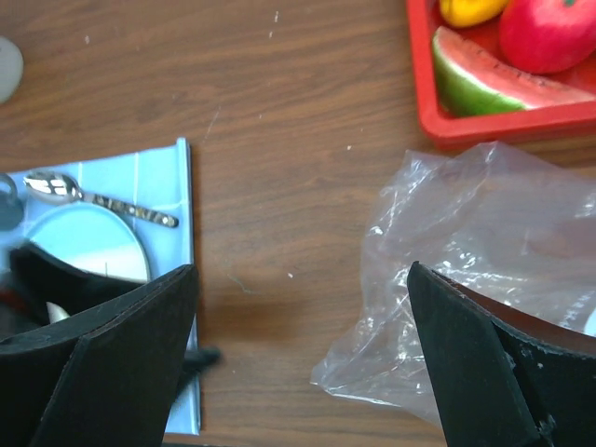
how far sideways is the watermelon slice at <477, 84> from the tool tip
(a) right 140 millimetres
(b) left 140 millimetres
a
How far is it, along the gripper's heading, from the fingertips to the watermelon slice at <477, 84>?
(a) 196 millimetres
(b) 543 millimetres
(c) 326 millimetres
a
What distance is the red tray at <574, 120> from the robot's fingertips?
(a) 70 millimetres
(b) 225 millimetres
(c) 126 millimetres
b
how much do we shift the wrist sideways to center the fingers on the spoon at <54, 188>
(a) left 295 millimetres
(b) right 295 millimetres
a
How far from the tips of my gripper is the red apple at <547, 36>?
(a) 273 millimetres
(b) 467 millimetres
a
